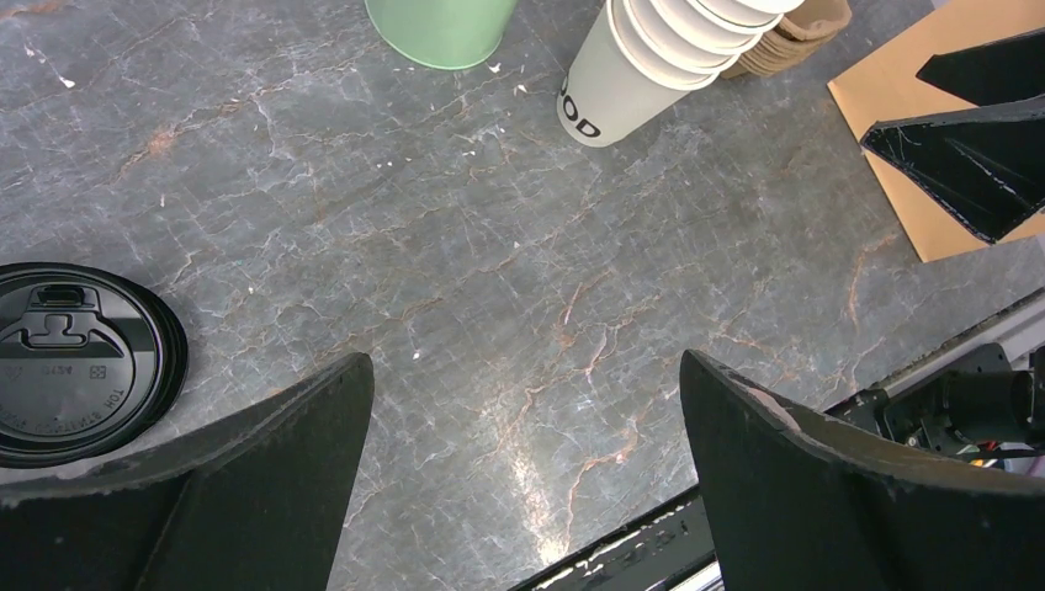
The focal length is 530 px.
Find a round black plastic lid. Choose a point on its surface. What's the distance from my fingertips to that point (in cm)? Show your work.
Where the fingertips would meet: at (523, 363), depth ≈ 14.9 cm
Round black plastic lid: at (75, 362), depth ≈ 25.2 cm
Forward = object depth - fingertip depth = 25.2 - 14.9 = 10.3 cm
Right of the fingertips ≈ -21.5 cm
Down from the fingertips ≈ 1.3 cm
Distance = √(forward² + right² + down²) = √(10.3² + (-21.5)² + 1.3²) = 23.9 cm
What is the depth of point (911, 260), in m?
0.54
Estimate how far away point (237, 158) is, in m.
0.33
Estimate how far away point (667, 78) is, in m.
0.32
